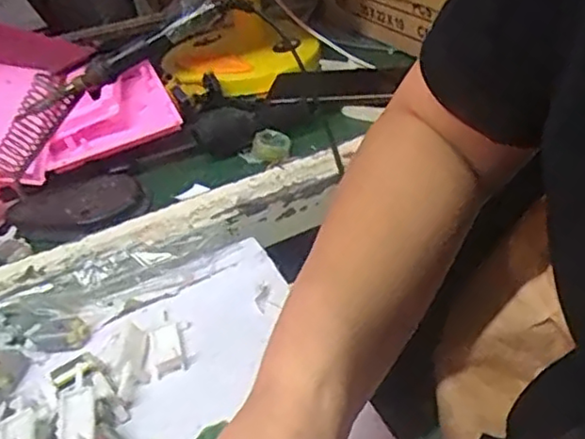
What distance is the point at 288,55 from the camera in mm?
766

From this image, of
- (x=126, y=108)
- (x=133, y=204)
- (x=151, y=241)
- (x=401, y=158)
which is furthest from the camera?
(x=126, y=108)

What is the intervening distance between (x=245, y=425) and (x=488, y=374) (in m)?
0.817

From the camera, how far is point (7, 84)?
0.634 metres

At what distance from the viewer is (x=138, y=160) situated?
24.84 inches

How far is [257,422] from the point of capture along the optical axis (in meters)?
0.237

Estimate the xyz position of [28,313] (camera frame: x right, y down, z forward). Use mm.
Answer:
(-176, 62, 465)

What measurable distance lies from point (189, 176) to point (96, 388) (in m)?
0.249

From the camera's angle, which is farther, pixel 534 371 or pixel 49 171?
pixel 534 371

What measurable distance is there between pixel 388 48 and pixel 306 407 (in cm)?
63.8

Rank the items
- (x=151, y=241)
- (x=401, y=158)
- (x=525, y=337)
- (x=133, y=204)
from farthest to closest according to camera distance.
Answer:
(x=525, y=337) → (x=133, y=204) → (x=151, y=241) → (x=401, y=158)

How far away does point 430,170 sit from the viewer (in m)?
0.345

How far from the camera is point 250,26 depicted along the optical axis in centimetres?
81.9

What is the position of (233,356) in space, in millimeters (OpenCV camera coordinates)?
(-36, 86, 417)

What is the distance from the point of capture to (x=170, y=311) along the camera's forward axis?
0.460 meters

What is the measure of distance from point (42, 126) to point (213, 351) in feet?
0.806

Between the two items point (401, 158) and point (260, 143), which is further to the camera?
point (260, 143)

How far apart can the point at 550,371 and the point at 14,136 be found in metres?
0.451

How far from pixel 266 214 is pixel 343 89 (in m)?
0.253

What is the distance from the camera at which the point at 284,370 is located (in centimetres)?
25.2

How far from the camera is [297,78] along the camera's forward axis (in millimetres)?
717

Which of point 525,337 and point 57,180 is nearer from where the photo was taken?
point 57,180

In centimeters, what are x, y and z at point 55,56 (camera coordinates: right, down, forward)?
(-32.6, -22.8, 92.8)
